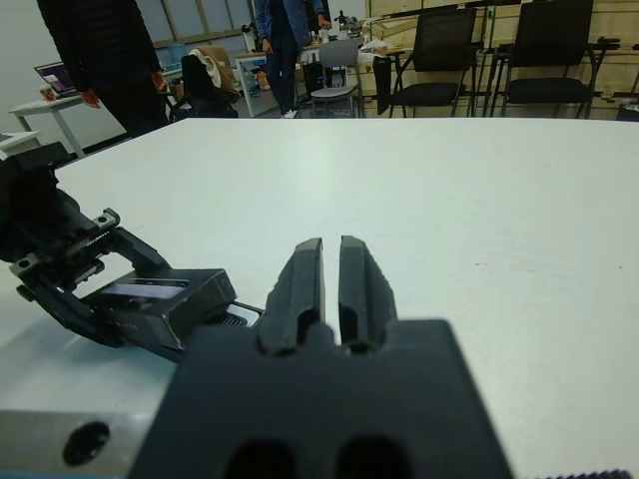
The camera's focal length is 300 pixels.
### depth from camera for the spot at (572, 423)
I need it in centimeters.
14.7 cm, roughly.

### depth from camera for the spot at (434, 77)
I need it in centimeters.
That's 238.0 cm.

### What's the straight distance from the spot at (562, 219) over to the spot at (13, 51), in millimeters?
4190 mm

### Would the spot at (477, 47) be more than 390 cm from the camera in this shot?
no

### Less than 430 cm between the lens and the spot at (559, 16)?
yes

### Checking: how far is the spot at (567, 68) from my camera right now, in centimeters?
I'd say 197.5 cm.

